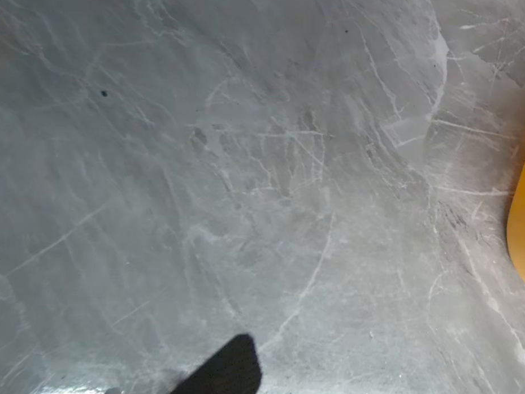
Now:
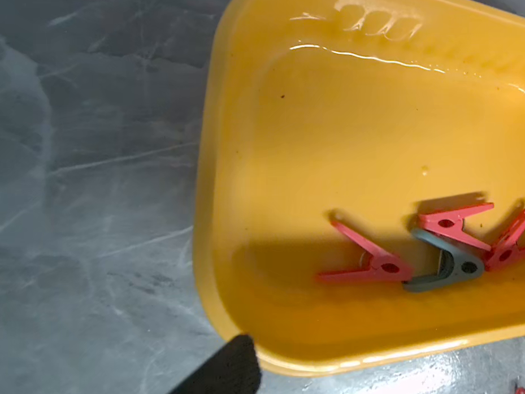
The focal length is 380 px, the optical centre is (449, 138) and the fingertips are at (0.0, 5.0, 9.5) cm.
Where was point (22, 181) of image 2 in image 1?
[420, 119]
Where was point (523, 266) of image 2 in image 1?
out of view
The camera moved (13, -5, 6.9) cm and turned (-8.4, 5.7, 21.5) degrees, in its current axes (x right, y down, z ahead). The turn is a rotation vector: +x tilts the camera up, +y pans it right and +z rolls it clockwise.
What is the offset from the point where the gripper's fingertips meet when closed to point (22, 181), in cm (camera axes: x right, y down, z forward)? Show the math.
In image 1: (420, 119)
Lens distortion: small
Corrected for the turn = (420, 119) rotated by (8.4, -5.7, -21.5) degrees = (366, 83)
Disparity in x = 366 − 22 = 344 px
Pixels from centre = 366 − 449 = -83 px
Depth = (focal length × move right − pixels from centre × move ahead) / disparity = (380 × 13 − (-83) × 6.9) / 344 = (4940 − (-572.7)) / 344 = 5512.7 / 344 = 16.0 cm
Right of the camera = (x − centre x) × depth / focal length = (22 − 449) × 16.0 / 380 = -18.0 cm
Down from the camera = (y − centre y) × depth / focal length = (181 − 138) × 16.0 / 380 = 1.8 cm
From the fingertips = (right, down, depth) − fingertips = (-18.0, 1.8, 16.0) − (0.0, 5.0, 9.5) = (-18.0, -3.2, 6.5) cm
Between the fingers? no
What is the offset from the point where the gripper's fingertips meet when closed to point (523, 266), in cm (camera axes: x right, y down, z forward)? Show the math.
In image 1: out of view, so can't triangulate
Depth ≈ 26.6 cm
Right of the camera ≈ 5.1 cm
Down from the camera ≈ 8.4 cm
From the fingertips = (right, down, depth) − fingertips = (5.1, 8.4, 26.6) − (0.0, 5.0, 9.5) = (5.1, 3.4, 17.1) cm
Between the fingers? no
